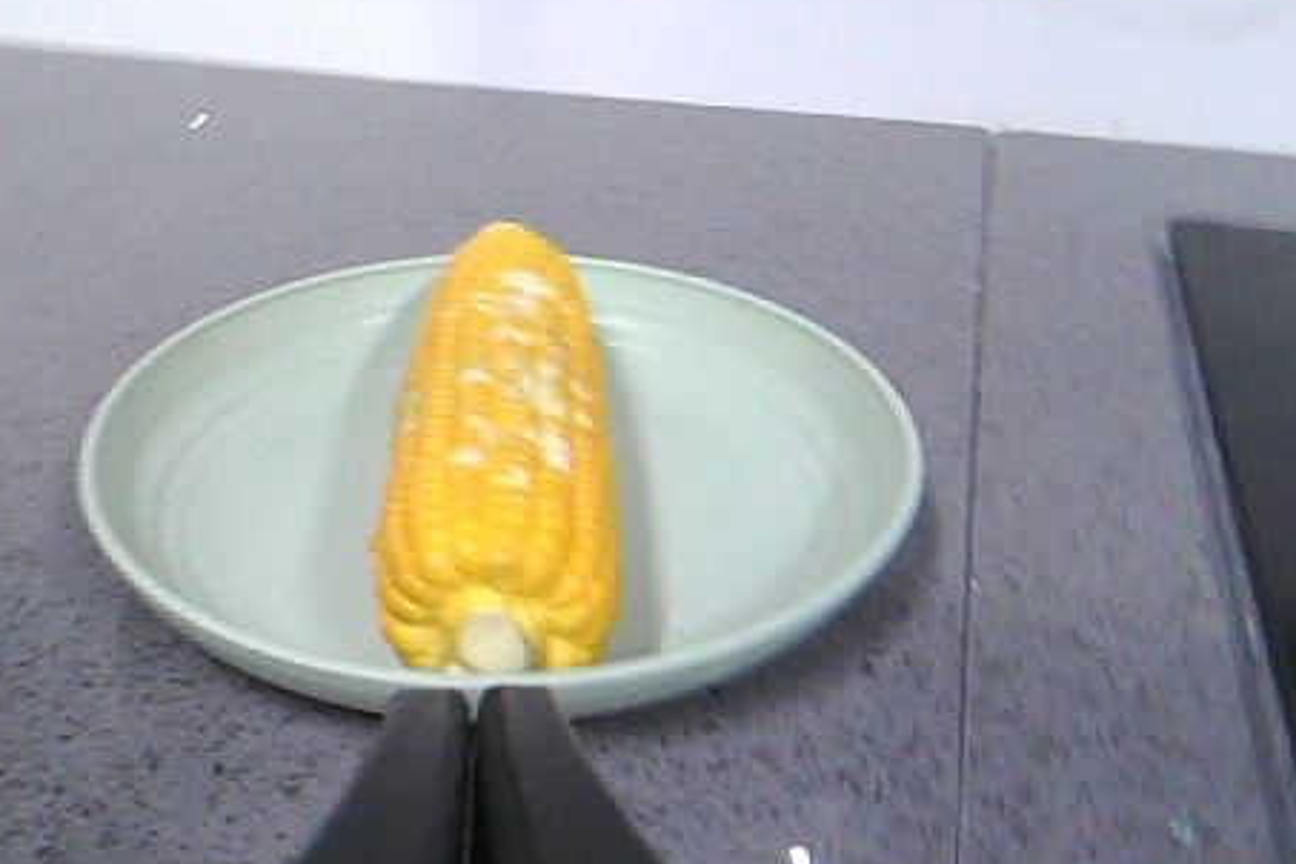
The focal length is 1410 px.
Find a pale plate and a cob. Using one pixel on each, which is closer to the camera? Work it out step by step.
Pale plate: pixel (233, 467), depth ≈ 36.4 cm
Cob: pixel (493, 547), depth ≈ 27.5 cm
Comparison: 27.5 < 36.4
Closer to the camera: cob
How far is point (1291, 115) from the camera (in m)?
0.55
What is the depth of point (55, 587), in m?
0.33
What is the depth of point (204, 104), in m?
0.63
